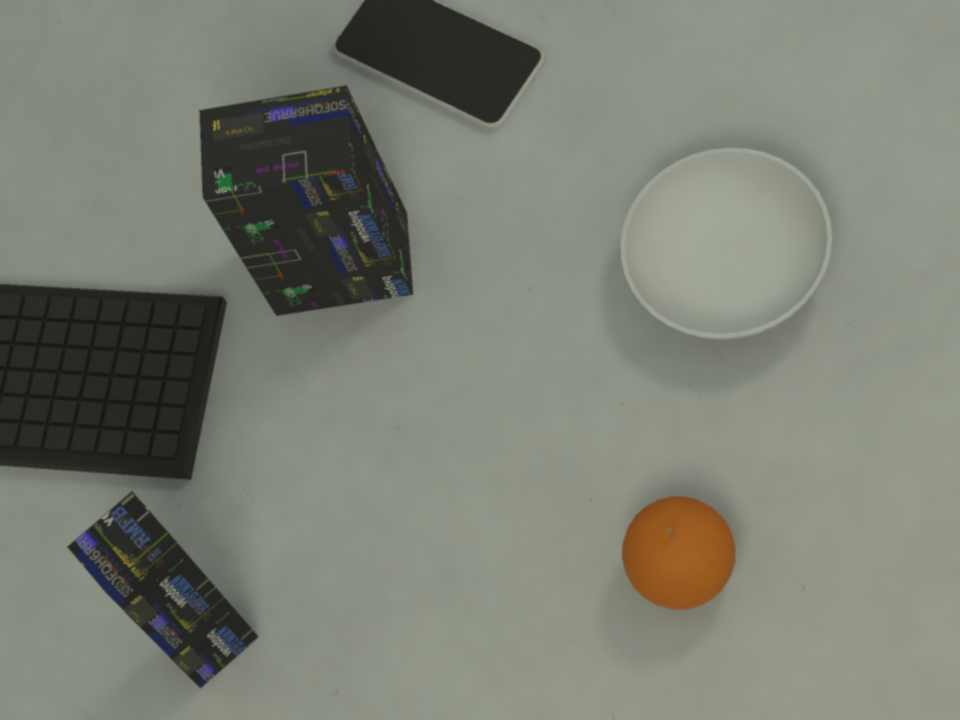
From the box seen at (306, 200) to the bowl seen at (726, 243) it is 0.29 m.
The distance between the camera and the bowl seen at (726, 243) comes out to 1.72 m.
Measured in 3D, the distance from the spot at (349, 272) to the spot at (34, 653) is 0.32 m.
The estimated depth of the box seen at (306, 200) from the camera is 1.62 m.
